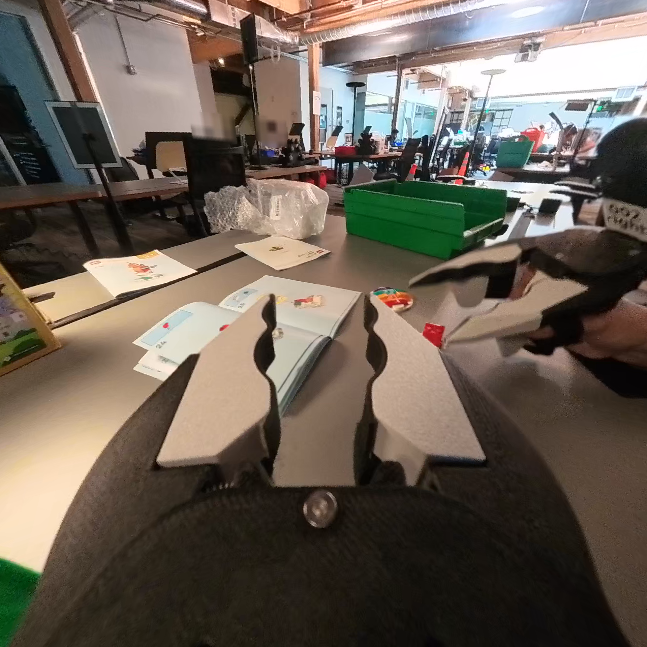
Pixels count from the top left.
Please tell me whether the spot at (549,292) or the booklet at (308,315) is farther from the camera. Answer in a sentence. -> Of the spot at (549,292) and the booklet at (308,315), the more remote from the camera is the booklet at (308,315).
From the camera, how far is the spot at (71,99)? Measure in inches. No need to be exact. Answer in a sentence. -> The spot at (71,99) appears at a camera distance of 170 inches.
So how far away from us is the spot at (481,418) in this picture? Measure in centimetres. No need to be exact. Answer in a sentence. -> Relative to the camera, the spot at (481,418) sits at a depth of 7 centimetres.
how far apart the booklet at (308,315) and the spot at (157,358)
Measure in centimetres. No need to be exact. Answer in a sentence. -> The direct distance between the booklet at (308,315) and the spot at (157,358) works out to 18 centimetres.
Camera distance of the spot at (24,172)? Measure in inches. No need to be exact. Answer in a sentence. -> From where the picture was taken, the spot at (24,172) is about 173 inches away.
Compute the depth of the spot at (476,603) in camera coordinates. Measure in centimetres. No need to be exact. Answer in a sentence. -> From the viewpoint of this photo, the spot at (476,603) is 4 centimetres away.
